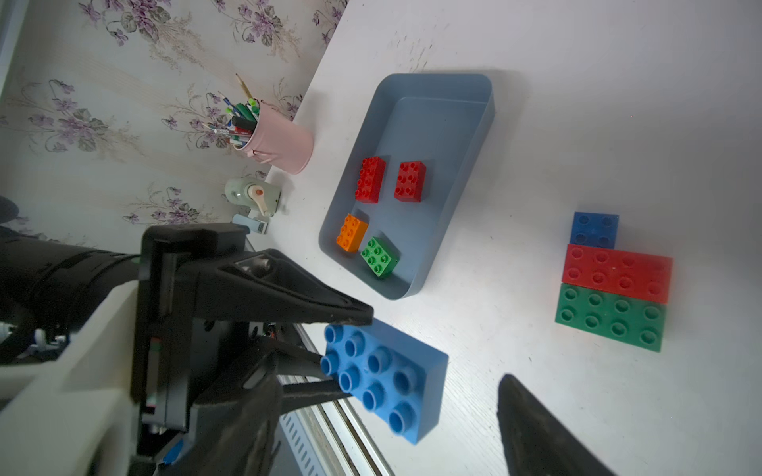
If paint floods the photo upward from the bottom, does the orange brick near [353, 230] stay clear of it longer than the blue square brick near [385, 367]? yes
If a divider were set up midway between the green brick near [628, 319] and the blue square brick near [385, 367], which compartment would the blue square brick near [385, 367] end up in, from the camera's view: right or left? left
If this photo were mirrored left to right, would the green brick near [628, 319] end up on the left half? yes
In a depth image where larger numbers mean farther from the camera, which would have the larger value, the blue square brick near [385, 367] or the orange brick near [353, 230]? the orange brick
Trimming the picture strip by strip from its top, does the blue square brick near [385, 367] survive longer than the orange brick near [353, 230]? yes
